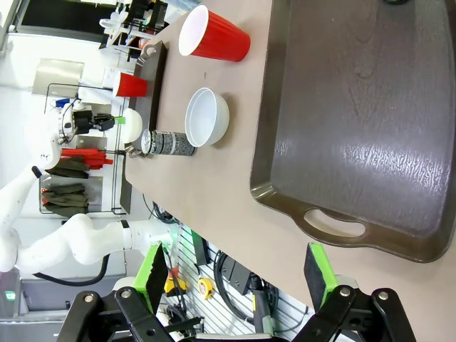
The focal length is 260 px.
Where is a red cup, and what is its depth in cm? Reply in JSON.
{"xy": [208, 35], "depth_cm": 37.5}
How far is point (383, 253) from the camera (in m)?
0.250
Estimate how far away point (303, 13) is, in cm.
33.5
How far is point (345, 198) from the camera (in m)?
0.293
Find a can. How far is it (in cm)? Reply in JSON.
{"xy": [155, 142], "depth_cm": 51.5}
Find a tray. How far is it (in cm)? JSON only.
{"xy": [355, 145], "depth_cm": 28.2}
